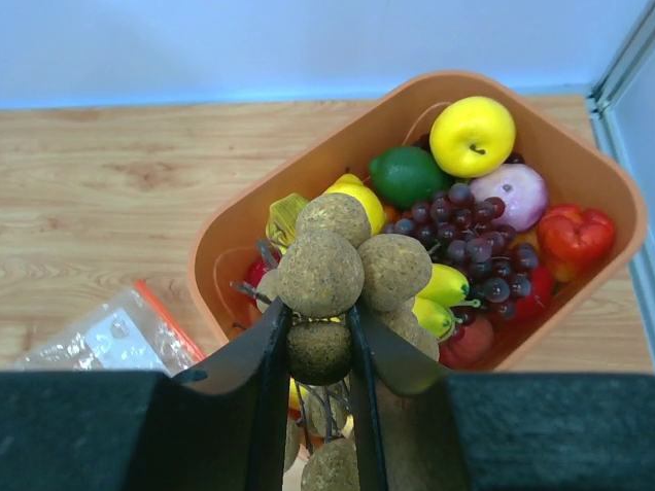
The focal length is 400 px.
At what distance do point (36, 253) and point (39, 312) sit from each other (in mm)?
99

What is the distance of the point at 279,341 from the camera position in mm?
103

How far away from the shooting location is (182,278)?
0.549m

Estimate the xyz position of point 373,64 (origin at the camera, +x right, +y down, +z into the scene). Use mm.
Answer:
(72, -284, 621)

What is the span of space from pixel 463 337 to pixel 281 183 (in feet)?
0.774

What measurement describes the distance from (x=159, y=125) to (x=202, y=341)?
0.393m

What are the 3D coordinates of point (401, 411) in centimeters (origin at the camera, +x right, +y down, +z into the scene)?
(1.0, 2.2, 5.3)

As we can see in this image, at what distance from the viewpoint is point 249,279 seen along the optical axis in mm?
458

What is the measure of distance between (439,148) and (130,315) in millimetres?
444

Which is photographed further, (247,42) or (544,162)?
(247,42)

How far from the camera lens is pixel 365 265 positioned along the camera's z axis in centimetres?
13.9

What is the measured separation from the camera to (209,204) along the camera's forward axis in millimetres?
597

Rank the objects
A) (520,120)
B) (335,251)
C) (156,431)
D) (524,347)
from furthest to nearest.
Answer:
1. (520,120)
2. (524,347)
3. (335,251)
4. (156,431)

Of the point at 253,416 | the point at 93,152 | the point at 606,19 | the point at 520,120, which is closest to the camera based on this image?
the point at 253,416

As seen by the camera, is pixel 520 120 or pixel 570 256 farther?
pixel 520 120

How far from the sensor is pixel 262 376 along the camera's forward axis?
0.077m

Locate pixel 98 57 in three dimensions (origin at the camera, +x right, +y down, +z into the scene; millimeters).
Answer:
(-373, -307, 637)

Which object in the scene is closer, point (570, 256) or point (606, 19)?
point (570, 256)

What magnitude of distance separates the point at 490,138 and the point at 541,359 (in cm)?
26.5

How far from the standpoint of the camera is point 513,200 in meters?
0.389

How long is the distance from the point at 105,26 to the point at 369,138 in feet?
1.487

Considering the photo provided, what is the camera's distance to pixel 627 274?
49.2 cm

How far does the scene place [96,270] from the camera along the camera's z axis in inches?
22.40
